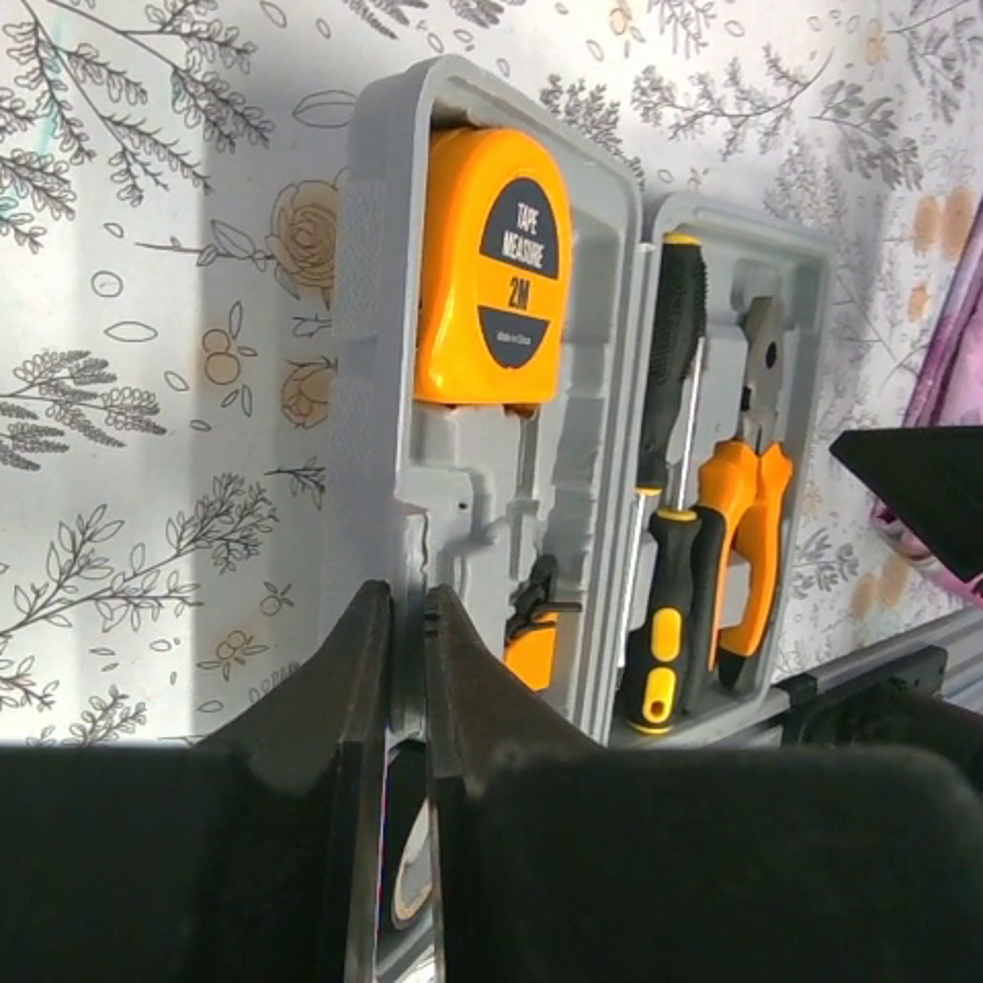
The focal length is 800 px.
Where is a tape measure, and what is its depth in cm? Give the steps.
Location: (494, 275)
Opposite edges: (486, 405), (505, 129)
Size in the image = √((505 - 486)² + (405 - 129)²) = 277 px
Real size ≈ 5.4 cm
Depth = focal length × real size / size in the image = 800 × 5.4 / 277 = 15.6 cm
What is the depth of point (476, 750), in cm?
7.5
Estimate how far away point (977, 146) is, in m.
0.425
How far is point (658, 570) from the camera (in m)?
0.289
